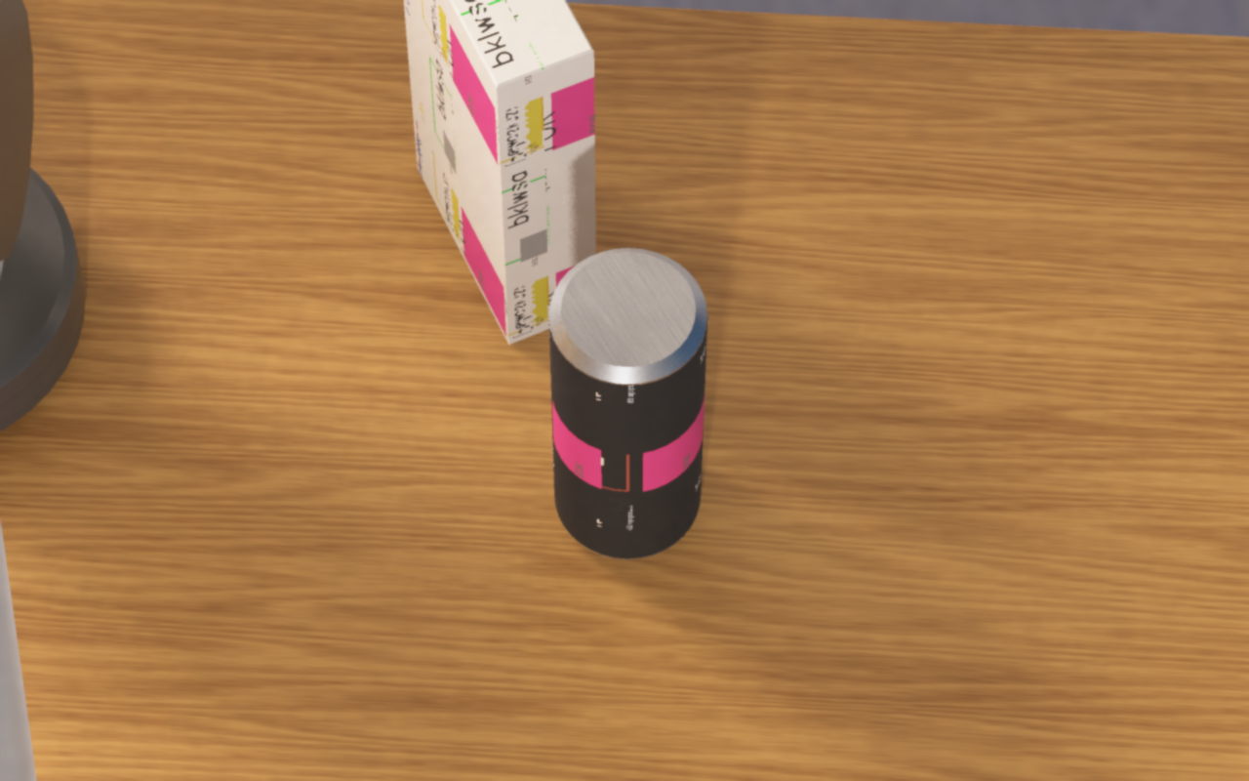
distance from camera to the box at 507,143 (m)	1.3
nearer the camera, the can at 627,401 or point 402,40	can at 627,401
point 827,525 camera depth (m)	1.4
Distance (the box at 507,143, the can at 627,401) (m)	0.1
measured depth of point 481,176 (m)	1.4
